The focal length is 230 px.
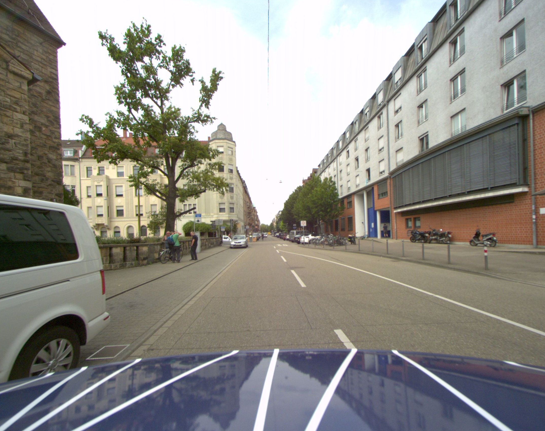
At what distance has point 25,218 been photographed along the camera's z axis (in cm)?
224

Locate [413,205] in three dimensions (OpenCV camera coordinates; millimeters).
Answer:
(12640, -835, 20394)

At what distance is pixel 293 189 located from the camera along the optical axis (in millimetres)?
63541

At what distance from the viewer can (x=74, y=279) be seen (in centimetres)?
255

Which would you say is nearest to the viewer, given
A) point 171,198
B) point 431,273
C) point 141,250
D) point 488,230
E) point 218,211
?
point 431,273

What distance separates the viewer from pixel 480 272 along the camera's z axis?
7.57 m

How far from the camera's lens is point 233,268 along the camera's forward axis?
1080 cm

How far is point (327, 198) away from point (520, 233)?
78.3ft

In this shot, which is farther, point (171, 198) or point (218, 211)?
point (218, 211)

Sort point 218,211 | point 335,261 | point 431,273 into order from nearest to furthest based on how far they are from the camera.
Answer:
point 431,273, point 335,261, point 218,211

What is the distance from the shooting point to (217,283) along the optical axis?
772 cm

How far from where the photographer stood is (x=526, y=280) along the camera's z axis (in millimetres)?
6412

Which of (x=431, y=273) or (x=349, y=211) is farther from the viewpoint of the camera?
(x=349, y=211)

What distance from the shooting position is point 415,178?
2000cm

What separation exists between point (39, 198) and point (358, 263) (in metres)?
14.8

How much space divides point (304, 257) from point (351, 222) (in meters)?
26.7

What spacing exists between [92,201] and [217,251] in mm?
33960

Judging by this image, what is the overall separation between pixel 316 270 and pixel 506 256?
28.7ft

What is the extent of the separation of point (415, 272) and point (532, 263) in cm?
423

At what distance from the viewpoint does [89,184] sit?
42426 mm

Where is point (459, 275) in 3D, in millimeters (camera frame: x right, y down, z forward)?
(6560, 2093, 7752)

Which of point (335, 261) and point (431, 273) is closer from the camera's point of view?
point (431, 273)

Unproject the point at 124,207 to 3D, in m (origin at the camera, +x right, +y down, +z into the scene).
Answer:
(-26.42, -1.32, 42.23)
